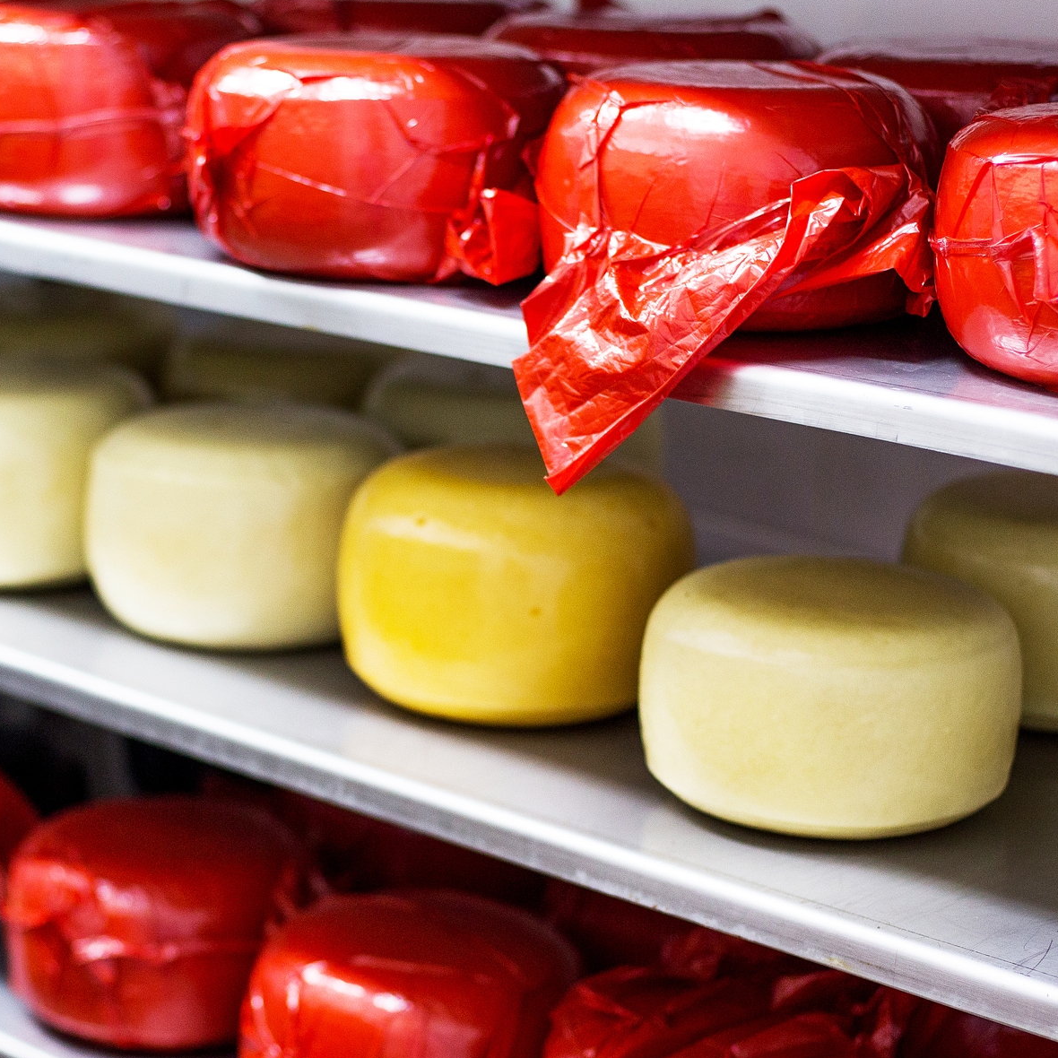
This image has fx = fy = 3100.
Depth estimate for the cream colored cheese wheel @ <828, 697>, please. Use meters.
1.061 m
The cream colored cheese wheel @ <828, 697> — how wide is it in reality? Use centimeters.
13.0 cm
